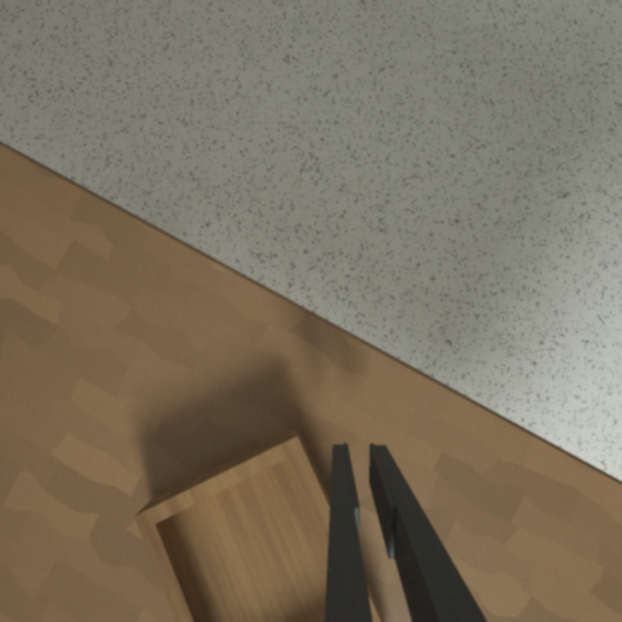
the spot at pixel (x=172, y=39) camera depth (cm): 97.4
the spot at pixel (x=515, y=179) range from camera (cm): 95.6
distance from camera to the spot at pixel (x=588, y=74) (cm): 100.1
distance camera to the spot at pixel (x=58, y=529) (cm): 14.9
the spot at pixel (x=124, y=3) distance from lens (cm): 98.2
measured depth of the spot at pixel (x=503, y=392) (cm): 88.6
